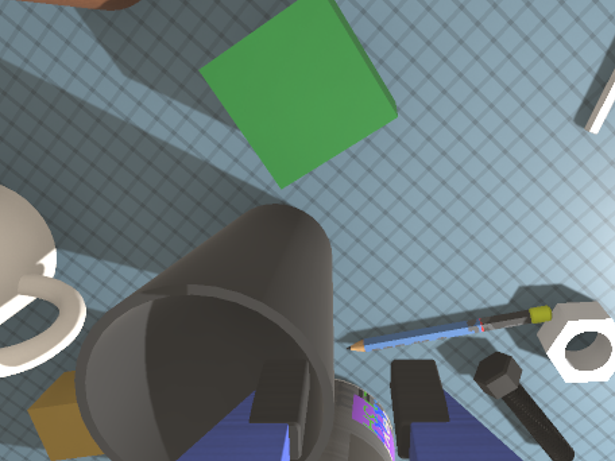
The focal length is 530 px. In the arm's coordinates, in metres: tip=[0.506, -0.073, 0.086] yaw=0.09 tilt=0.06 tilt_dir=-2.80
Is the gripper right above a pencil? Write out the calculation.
Pencil: at (455, 329)
Going straight down, the gripper lands at: (367, 212)
Offset right in the image ≈ 0.042 m
Offset up in the image ≈ -0.055 m
Image right, in the arm's axes = (cos(yaw), sin(yaw)) = (cos(0.09), sin(0.09)) = (0.996, 0.090)
Image up, in the arm's axes = (-sin(yaw), cos(yaw)) = (-0.090, 0.996)
Move = offset right × image right + offset up × image up = 0.042 × (0.996, 0.090) + (-0.055) × (-0.090, 0.996) = (0.047, -0.051) m
Goal = tip + move = (0.506, -0.073) + (0.047, -0.051) = (0.553, -0.124) m
Distance to move = √(0.047² + (-0.051)²) = 0.069 m
Lined up (within 0.02 m)? 0.069 ≥ 0.02, so no
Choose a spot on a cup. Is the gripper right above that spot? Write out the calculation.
Cup: at (212, 343)
Going straight down, the gripper lands at: (367, 212)
Offset right in the image ≈ -0.060 m
Offset up in the image ≈ -0.042 m
Image right, in the arm's axes = (cos(yaw), sin(yaw)) = (cos(0.09), sin(0.09)) = (0.996, 0.090)
Image up, in the arm's axes = (-sin(yaw), cos(yaw)) = (-0.090, 0.996)
Move = offset right × image right + offset up × image up = -0.060 × (0.996, 0.090) + (-0.042) × (-0.090, 0.996) = (-0.056, -0.047) m
Goal = tip + move = (0.506, -0.073) + (-0.056, -0.047) = (0.450, -0.120) m
Distance to move = √((-0.056)² + (-0.047)²) = 0.073 m
Lined up (within 0.02 m)? 0.073 ≥ 0.02, so no
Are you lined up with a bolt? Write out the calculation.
Bolt: at (506, 386)
Going straight down, the gripper lands at: (367, 212)
Offset right in the image ≈ 0.065 m
Offset up in the image ≈ -0.076 m
Image right, in the arm's axes = (cos(yaw), sin(yaw)) = (cos(0.09), sin(0.09)) = (0.996, 0.090)
Image up, in the arm's axes = (-sin(yaw), cos(yaw)) = (-0.090, 0.996)
Move = offset right × image right + offset up × image up = 0.065 × (0.996, 0.090) + (-0.076) × (-0.090, 0.996) = (0.072, -0.070) m
Goal = tip + move = (0.506, -0.073) + (0.072, -0.070) = (0.578, -0.143) m
Distance to move = √(0.072² + (-0.070)²) = 0.100 m
Lined up (within 0.02 m)? 0.100 ≥ 0.02, so no
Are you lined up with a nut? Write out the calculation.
Nut: at (590, 357)
Going straight down, the gripper lands at: (367, 212)
Offset right in the image ≈ 0.106 m
Offset up in the image ≈ -0.067 m
Image right, in the arm's axes = (cos(yaw), sin(yaw)) = (cos(0.09), sin(0.09)) = (0.996, 0.090)
Image up, in the arm's axes = (-sin(yaw), cos(yaw)) = (-0.090, 0.996)
Move = offset right × image right + offset up × image up = 0.106 × (0.996, 0.090) + (-0.067) × (-0.090, 0.996) = (0.112, -0.057) m
Goal = tip + move = (0.506, -0.073) + (0.112, -0.057) = (0.618, -0.130) m
Distance to move = √(0.112² + (-0.057)²) = 0.126 m
Lined up (within 0.02 m)? 0.126 ≥ 0.02, so no
